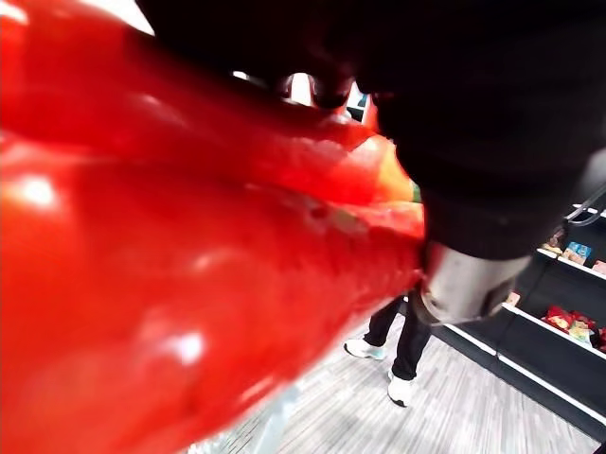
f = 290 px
[request] Please tell me the depth of the surface at (474, 277) as seen from the camera. [millimetres] Answer in JSON.
[reply] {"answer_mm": 87}
[request] For this image, determine the depth of the surface at (198, 107). [millimetres] Answer in JSON.
[reply] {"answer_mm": 62}
[request] Estimate how far from the lens the surface at (345, 257) is. [millimetres] Answer in JSON.
[reply] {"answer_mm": 74}
[request] Let me check the distance from the surface at (345, 257) to the surface at (366, 310). [millimetres] Answer in JSON.
[reply] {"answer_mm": 19}
